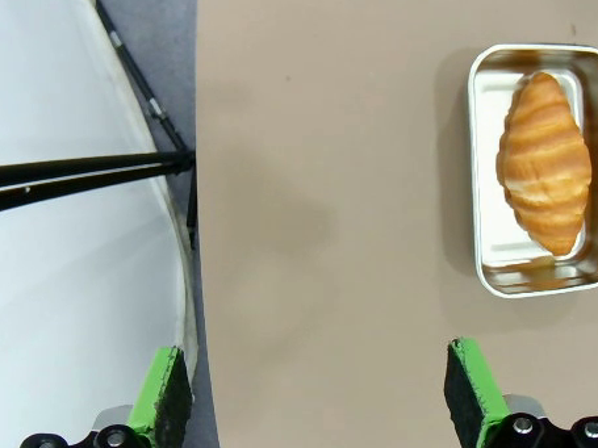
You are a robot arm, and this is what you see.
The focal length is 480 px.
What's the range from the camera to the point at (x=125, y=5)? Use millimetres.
roughly 1174 mm
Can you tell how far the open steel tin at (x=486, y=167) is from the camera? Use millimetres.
roughly 363 mm
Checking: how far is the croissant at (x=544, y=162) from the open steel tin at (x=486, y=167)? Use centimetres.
roughly 5.5 cm
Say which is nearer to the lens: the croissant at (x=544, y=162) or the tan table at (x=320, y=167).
the croissant
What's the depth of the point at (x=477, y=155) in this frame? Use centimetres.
roughly 33.9 cm
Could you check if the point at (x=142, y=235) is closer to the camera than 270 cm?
yes
